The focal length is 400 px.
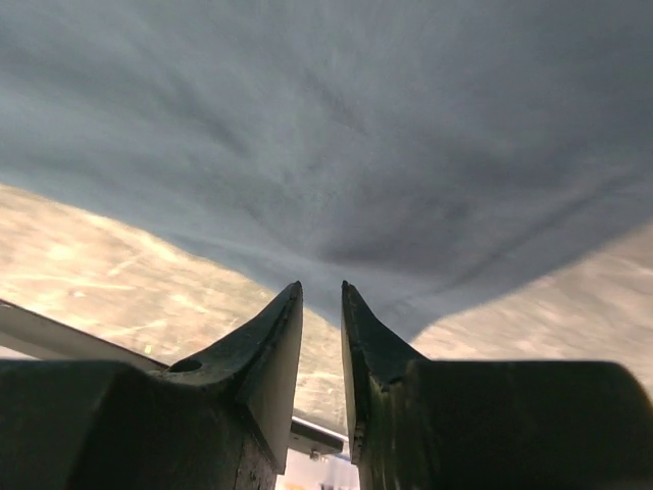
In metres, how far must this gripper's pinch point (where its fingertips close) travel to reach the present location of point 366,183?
0.04

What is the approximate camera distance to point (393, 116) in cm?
11.1

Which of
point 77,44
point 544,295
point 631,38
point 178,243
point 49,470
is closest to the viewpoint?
point 49,470

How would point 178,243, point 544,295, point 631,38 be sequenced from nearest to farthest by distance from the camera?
point 631,38, point 544,295, point 178,243

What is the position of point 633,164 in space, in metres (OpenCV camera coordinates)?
(0.080, -0.021, 0.107)

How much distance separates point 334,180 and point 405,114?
0.03 meters

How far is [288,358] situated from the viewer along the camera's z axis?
0.13 meters

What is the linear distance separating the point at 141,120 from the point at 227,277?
3.49 inches

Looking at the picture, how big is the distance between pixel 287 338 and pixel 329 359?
0.443 feet

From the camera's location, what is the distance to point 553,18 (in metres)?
0.09

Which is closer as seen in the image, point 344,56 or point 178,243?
point 344,56

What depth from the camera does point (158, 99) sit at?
0.12 meters

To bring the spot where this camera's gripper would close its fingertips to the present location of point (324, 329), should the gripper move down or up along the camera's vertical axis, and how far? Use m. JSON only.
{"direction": "down", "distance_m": 0.029}

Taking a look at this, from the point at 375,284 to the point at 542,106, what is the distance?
99 millimetres

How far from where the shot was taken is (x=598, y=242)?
0.13m

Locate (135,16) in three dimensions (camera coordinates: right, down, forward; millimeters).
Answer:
(-52, -59, 103)

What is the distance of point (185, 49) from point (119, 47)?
0.066 ft

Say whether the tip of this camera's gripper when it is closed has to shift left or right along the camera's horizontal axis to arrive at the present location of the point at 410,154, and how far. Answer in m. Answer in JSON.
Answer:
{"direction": "right", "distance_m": 0.028}

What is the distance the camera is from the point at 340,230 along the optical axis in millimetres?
153

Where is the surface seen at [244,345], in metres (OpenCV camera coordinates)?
(-0.020, 0.023, 0.089)

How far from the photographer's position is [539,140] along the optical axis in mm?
107

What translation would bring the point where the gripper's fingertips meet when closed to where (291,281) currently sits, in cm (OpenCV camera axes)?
(-1.5, -0.1, 3.8)

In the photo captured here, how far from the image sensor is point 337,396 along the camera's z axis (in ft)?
0.99

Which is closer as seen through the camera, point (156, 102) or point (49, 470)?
point (49, 470)

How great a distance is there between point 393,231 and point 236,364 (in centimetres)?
8.6

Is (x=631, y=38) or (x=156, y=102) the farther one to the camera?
(x=156, y=102)

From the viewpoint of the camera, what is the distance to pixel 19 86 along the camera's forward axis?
12.9 centimetres
